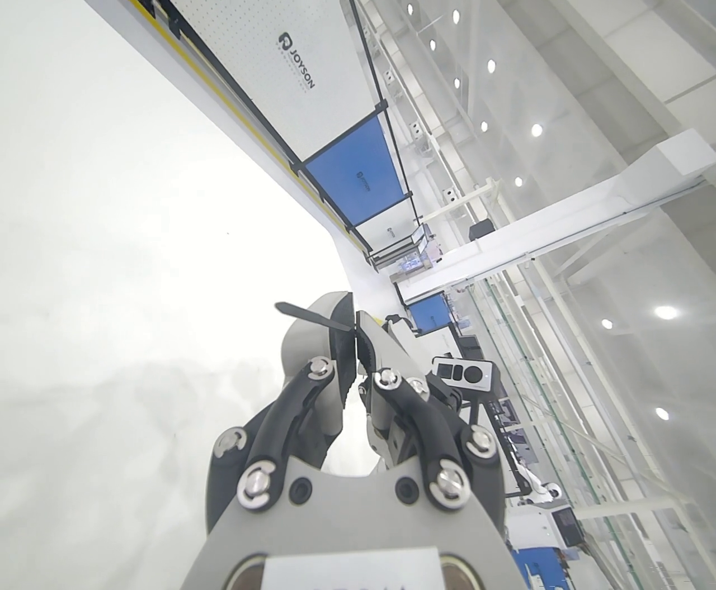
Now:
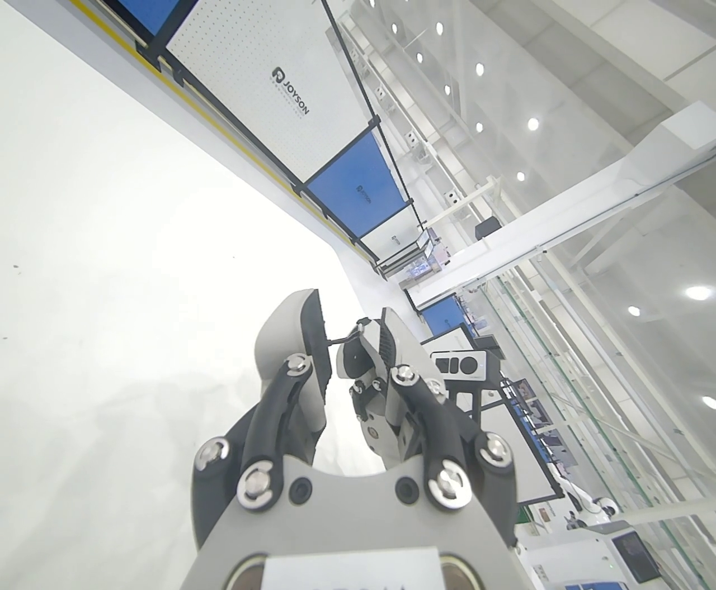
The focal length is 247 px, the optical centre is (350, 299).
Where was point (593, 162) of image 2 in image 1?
[589, 176]
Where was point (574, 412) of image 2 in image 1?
[541, 414]
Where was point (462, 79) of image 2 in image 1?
[473, 74]
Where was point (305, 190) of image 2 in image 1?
[303, 170]
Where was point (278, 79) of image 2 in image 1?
[285, 46]
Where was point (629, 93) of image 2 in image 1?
[632, 110]
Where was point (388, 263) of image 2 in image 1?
[381, 255]
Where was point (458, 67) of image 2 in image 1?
[470, 61]
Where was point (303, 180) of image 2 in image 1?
[302, 158]
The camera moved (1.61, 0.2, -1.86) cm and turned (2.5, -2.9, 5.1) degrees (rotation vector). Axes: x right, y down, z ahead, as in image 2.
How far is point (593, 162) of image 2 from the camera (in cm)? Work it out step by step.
Same point in image 1: (589, 176)
Lens distortion: small
Corrected for the turn = (589, 176) rotated by (-2.5, 2.9, -5.1) degrees = (596, 162)
Shift in x = 596 - 593 = 3 px, too small to triangulate
Estimated depth ≈ 302.9 cm
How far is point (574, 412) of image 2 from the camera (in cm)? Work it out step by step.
Same point in image 1: (541, 414)
Lens distortion: small
Corrected for the turn = (541, 414) rotated by (-2.5, 2.9, -5.1) degrees = (577, 413)
Shift in x = 577 - 574 = 3 px, too small to triangulate
Estimated depth ≈ 404.6 cm
